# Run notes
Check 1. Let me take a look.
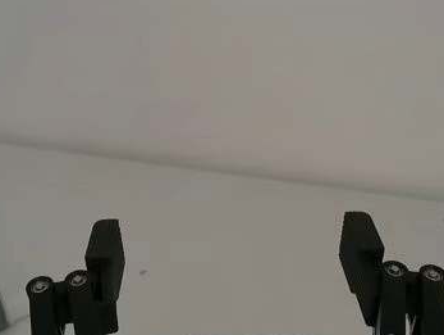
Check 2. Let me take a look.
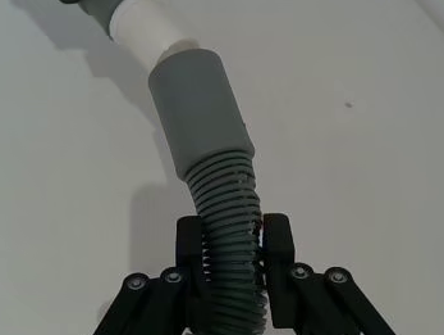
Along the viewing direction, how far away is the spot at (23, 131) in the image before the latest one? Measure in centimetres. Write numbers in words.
Fifty-two centimetres.

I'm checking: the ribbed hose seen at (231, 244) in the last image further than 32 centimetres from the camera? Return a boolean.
False

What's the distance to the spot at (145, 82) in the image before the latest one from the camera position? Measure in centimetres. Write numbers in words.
Forty-seven centimetres.

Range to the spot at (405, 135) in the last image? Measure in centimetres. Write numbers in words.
Thirty-six centimetres.

